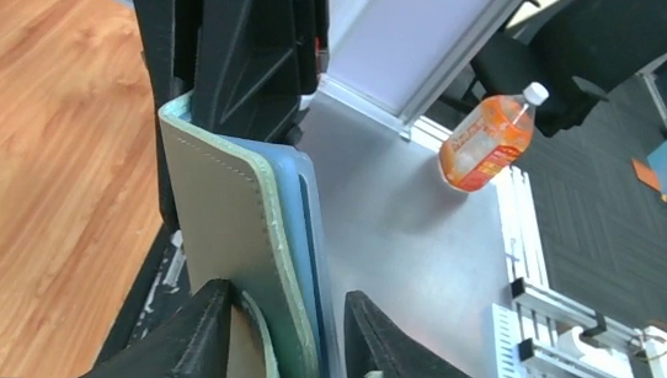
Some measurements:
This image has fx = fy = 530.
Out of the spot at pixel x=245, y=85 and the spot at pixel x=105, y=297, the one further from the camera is the spot at pixel x=105, y=297.
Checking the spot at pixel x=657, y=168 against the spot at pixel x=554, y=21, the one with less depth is the spot at pixel x=554, y=21.
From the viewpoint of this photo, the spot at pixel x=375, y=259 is 73.3 cm away.
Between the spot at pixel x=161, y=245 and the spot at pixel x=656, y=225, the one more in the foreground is the spot at pixel x=161, y=245.
